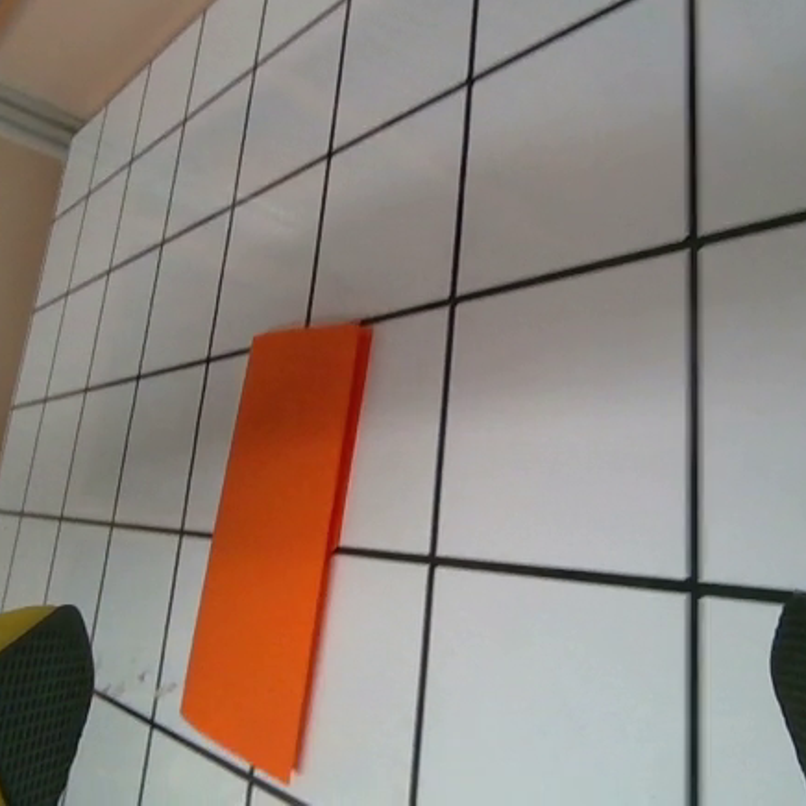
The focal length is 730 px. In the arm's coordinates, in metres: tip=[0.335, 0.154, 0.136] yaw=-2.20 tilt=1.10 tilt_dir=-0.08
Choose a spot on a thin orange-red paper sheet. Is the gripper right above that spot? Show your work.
Thin orange-red paper sheet: at (250, 675)
Going straight down, the gripper lands at: (804, 652)
Gap right in the picture ≈ -0.242 m
Gap up in the picture ≈ -0.002 m
Picture right, in the arm's axes = (cos(yaw), sin(yaw)) = (cos(-2.20), sin(-2.20)) = (-0.589, -0.808)
Picture up, in the arm's axes = (-sin(yaw), cos(yaw)) = (0.808, -0.589)
Move = gap right × picture right + gap up × picture up = -0.242 × (-0.589, -0.808) + (-0.002) × (0.808, -0.589) = (0.141, 0.197) m
Target = tip + move = (0.335, 0.154) + (0.141, 0.197) = (0.476, 0.351) m
Distance to move = √(0.141² + 0.197²) = 0.242 m
Lined up (within 0.02 m)? 0.242 ≥ 0.02, so no
